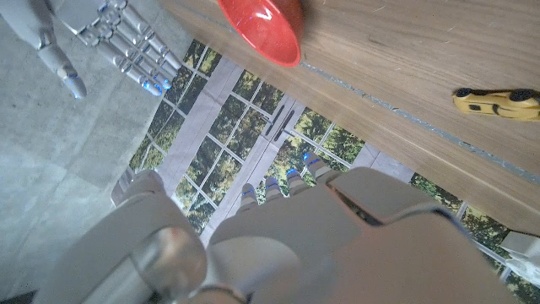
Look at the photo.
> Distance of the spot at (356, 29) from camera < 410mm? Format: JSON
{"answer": true}
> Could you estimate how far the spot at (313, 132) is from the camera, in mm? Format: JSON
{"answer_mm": 662}
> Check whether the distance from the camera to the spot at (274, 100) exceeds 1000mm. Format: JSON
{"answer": false}
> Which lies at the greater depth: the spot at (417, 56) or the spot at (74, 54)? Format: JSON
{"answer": "spot at (74, 54)"}
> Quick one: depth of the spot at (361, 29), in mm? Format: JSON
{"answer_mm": 244}
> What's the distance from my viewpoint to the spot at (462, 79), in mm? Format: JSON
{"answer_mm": 212}
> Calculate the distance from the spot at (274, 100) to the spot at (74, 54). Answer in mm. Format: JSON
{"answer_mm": 742}
